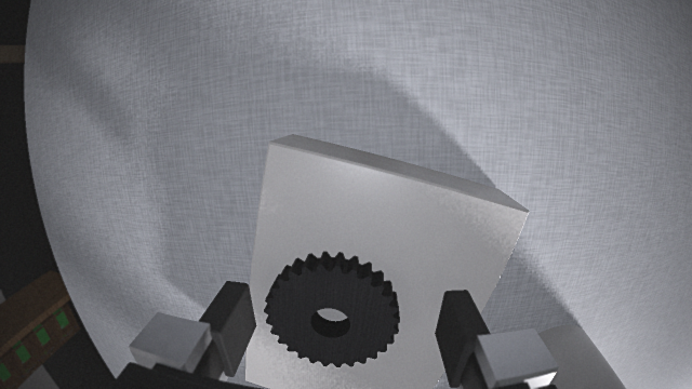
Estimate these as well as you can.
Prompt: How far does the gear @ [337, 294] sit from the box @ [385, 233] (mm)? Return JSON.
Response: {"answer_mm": 28}

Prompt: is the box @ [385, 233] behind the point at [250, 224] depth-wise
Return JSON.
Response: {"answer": false}

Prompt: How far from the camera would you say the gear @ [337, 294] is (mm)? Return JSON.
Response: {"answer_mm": 103}

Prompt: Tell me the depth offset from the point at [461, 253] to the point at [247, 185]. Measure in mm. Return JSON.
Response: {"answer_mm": 37}

